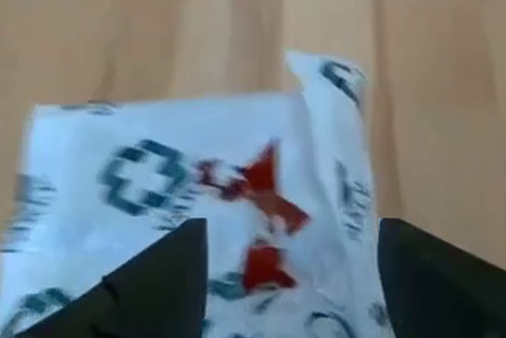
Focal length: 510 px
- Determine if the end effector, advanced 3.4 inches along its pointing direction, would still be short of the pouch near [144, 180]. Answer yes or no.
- no
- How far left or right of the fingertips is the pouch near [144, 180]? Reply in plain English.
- Compared with the fingertips, the pouch near [144, 180] sits off to the side by 1.5 inches to the left.
